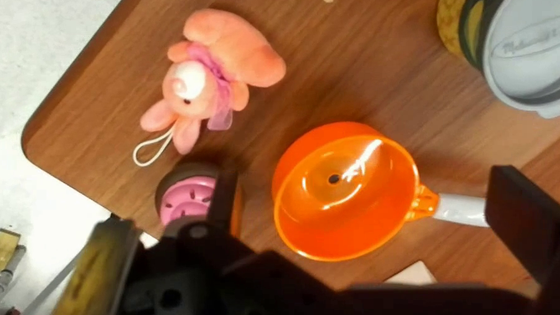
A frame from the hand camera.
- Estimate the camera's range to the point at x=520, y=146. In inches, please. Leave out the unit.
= 11.5
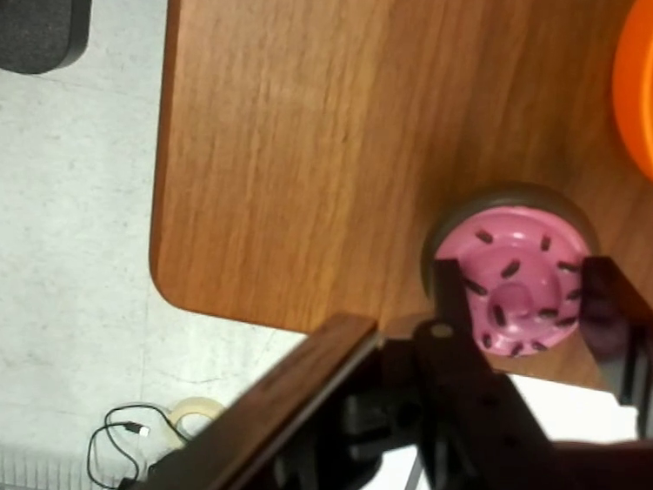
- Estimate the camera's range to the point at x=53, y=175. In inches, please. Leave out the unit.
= 40.1
